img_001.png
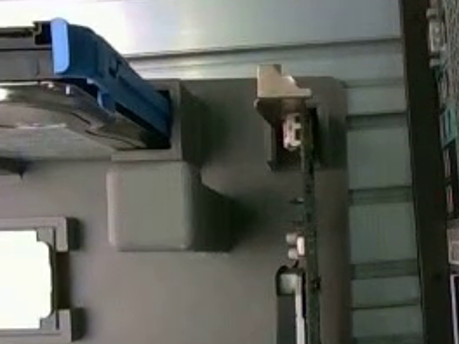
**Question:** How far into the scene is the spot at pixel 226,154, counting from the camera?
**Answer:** Along the camera's viewing axis, the spot at pixel 226,154 is 37.2 cm out.

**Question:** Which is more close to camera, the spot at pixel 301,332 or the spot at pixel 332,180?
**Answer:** The spot at pixel 301,332 and the spot at pixel 332,180 differ in depth, and the closer of them is the spot at pixel 301,332.

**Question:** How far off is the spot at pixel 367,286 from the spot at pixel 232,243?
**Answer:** The distance of the spot at pixel 232,243 from the spot at pixel 367,286 is about 7.6 cm.

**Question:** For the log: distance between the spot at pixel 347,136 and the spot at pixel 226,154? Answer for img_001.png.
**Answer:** The spot at pixel 347,136 and the spot at pixel 226,154 are 6.4 cm apart.

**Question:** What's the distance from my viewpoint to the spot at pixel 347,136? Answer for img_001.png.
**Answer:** In camera coordinates, the spot at pixel 347,136 has a depth of 36.7 cm.

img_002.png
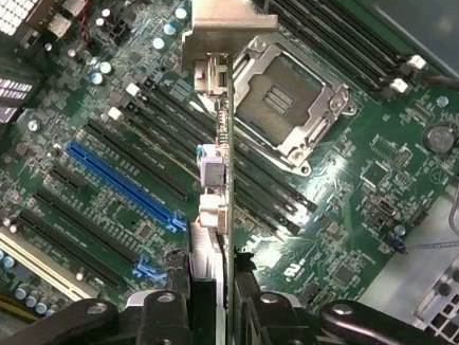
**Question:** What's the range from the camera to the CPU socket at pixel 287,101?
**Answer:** The range from the camera to the CPU socket at pixel 287,101 is 30.4 cm.

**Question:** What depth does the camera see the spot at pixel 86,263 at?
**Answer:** The camera is separated from the spot at pixel 86,263 by 29.9 cm.

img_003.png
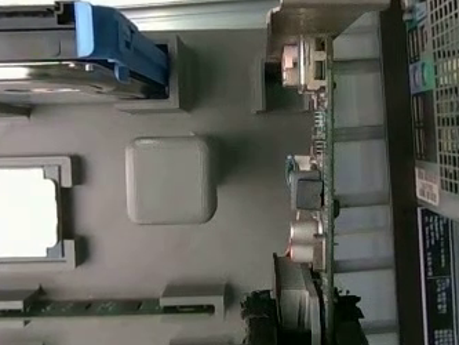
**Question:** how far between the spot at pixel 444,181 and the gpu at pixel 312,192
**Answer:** The spot at pixel 444,181 and the gpu at pixel 312,192 sit about 13.3 cm from each other.

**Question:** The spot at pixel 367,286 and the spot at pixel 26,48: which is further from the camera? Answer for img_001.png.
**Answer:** Of the spot at pixel 367,286 and the spot at pixel 26,48, the one farther from the camera is the spot at pixel 367,286.

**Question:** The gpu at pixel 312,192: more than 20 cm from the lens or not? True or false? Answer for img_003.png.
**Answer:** false

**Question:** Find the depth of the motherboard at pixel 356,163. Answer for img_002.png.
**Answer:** Measured from the camera, the motherboard at pixel 356,163 is 31.9 cm away.

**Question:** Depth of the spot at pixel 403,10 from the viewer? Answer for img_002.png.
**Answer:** From the lens, the spot at pixel 403,10 is about 28.3 cm away.

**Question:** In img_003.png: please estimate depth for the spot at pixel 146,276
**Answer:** The spot at pixel 146,276 has a depth from the camera of 32.7 cm.

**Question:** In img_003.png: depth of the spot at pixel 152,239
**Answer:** The spot at pixel 152,239 is at a depth of 32.6 cm.

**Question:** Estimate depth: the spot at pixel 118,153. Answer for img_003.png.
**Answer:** The spot at pixel 118,153 lies at roughly 32.3 cm from the camera.

